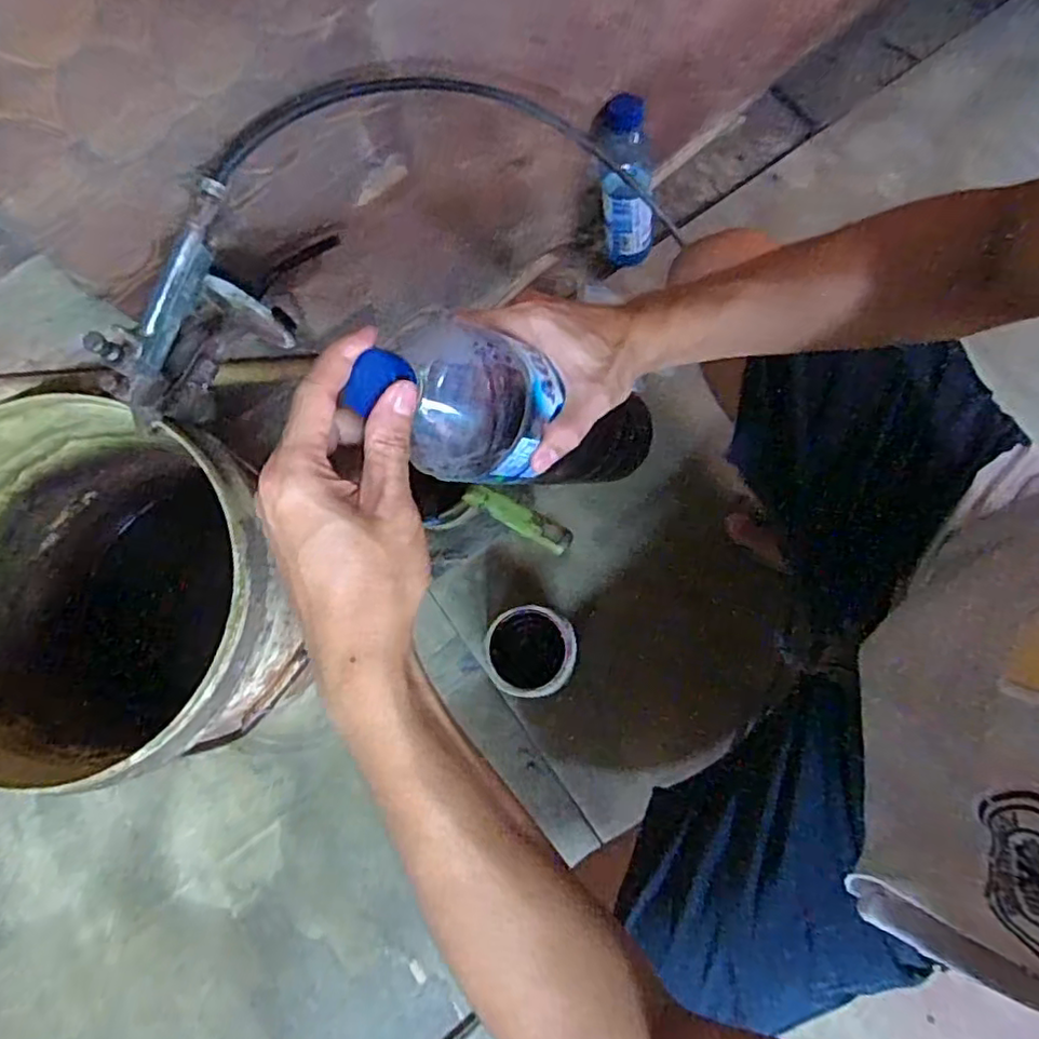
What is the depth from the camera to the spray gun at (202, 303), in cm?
50.7
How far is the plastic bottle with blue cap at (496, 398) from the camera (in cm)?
43.8
